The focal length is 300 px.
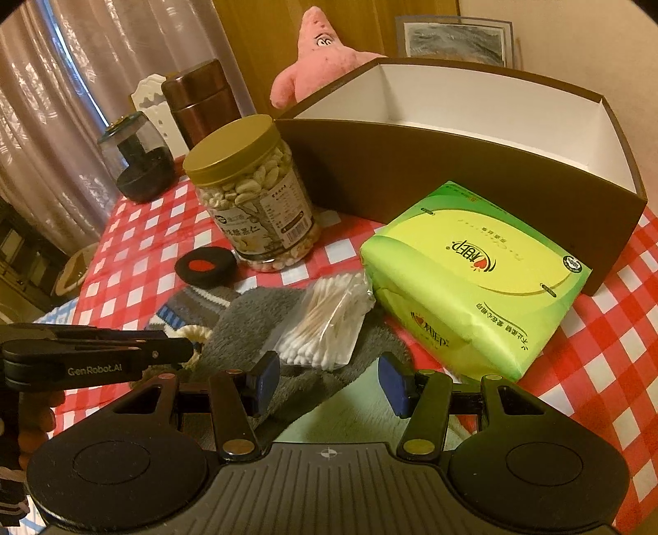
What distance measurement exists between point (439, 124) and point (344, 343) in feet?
1.280

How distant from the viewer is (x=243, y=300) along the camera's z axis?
261 mm

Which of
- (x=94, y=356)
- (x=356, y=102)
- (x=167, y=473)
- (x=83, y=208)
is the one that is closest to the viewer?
(x=167, y=473)

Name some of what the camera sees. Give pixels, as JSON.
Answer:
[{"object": "green cloth", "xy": [350, 415]}]

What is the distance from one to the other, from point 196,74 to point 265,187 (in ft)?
1.033

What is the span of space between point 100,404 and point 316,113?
42.1 cm

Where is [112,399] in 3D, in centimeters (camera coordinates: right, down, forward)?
(-23.8, 12.7, 26.0)

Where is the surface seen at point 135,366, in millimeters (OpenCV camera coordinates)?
(-115, 49, 153)

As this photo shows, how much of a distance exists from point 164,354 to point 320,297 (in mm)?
123

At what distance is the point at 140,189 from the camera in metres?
0.472

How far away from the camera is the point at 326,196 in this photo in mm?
335

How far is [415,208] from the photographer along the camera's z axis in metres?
0.206

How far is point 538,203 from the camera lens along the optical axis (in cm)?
18.2

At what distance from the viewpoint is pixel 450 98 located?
0.366 m

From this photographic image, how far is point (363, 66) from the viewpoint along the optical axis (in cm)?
35.8

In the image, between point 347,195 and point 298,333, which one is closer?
point 298,333

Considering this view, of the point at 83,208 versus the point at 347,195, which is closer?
the point at 347,195

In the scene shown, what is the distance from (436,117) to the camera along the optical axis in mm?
407
